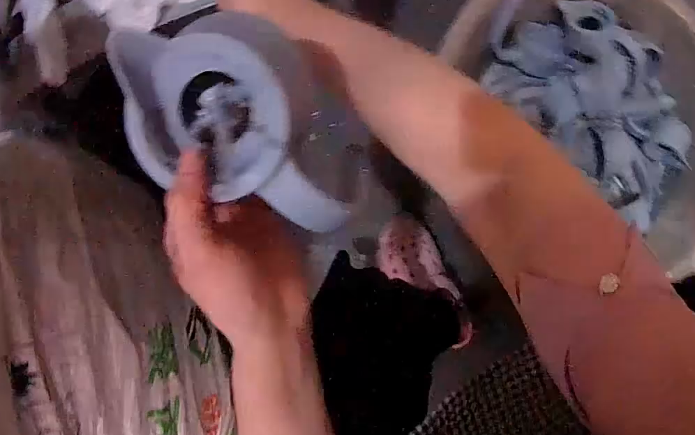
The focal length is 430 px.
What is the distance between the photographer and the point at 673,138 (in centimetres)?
59.6

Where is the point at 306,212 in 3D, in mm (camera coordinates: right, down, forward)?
(-22, -3, 233)

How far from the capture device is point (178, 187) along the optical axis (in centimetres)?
19.8

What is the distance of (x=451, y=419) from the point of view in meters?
0.384

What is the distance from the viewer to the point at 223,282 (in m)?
0.209

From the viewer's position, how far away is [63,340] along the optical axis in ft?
1.178

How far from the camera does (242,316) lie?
21.6cm

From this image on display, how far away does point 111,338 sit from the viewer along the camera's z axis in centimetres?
42.2

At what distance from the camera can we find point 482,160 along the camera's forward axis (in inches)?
9.24

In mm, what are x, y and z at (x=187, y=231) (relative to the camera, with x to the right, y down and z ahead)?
(-79, 6, 200)

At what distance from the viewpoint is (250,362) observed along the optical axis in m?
0.229
